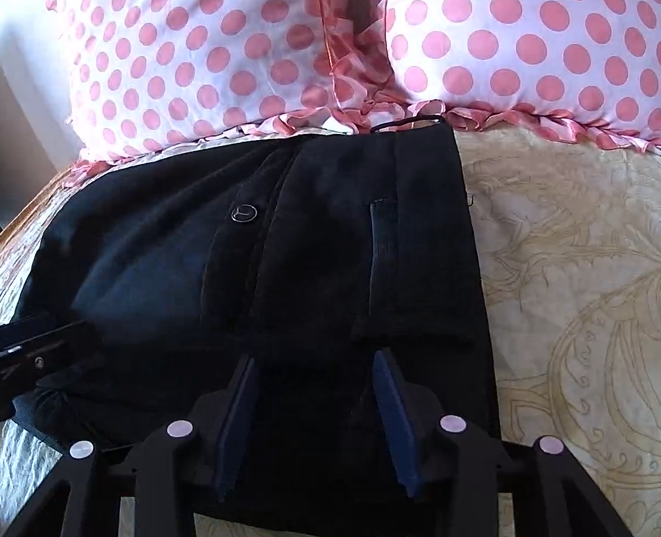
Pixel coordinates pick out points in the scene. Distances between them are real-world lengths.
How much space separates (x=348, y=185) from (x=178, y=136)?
11.61 inches

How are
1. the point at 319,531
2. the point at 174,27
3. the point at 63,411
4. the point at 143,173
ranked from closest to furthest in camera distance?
1. the point at 319,531
2. the point at 63,411
3. the point at 143,173
4. the point at 174,27

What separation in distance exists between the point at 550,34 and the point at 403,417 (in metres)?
0.321

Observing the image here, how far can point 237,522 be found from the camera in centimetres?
10.4

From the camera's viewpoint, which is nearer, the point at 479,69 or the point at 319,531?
the point at 319,531

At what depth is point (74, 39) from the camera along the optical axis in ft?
0.989

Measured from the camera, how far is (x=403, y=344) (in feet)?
0.368

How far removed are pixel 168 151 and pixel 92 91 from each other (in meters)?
0.162

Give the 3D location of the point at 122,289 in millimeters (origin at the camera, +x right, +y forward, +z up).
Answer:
(-127, 181, -12)

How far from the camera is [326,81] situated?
0.312 metres

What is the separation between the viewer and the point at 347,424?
0.104 meters

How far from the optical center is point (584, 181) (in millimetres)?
203

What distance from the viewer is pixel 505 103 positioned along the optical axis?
0.267m

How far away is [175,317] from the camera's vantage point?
15.1 cm

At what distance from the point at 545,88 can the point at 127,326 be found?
0.373 metres

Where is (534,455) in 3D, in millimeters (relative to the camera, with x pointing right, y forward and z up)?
(49, 62, -44)

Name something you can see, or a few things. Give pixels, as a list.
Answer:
- bedspread (621,304)

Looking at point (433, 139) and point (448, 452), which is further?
point (433, 139)
